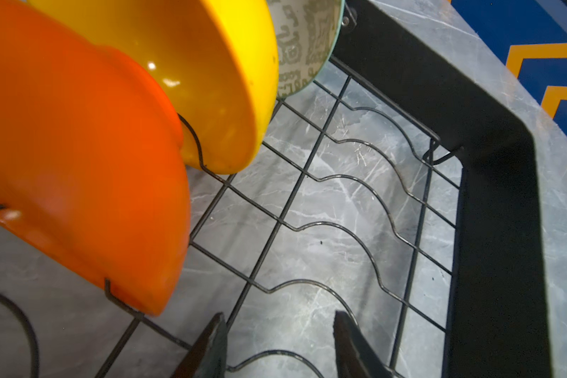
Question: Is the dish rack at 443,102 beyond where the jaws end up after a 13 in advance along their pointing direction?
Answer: no

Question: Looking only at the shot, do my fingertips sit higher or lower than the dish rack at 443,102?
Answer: lower

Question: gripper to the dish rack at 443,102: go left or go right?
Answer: right

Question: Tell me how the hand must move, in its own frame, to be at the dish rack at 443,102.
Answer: 5.4 in to the right / 2.3 in up / 6.0 in forward

